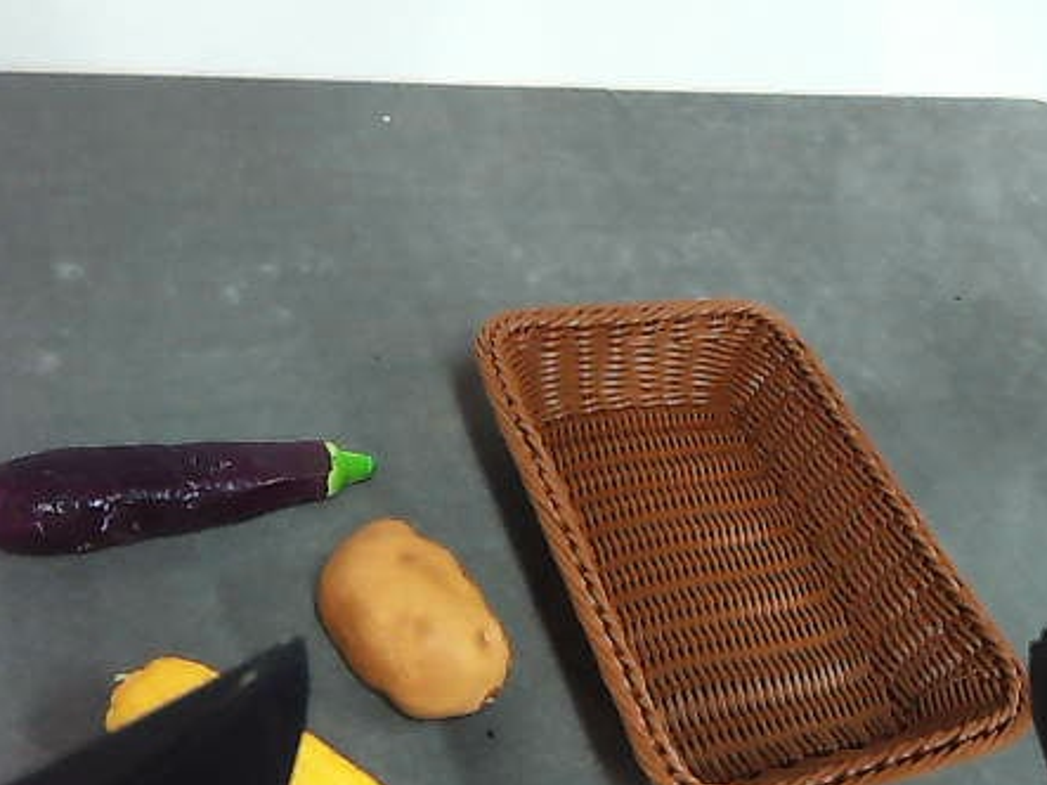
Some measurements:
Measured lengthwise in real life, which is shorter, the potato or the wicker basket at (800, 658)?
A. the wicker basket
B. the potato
B
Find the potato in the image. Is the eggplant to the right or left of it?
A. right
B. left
B
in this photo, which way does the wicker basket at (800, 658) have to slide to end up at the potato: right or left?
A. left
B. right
A
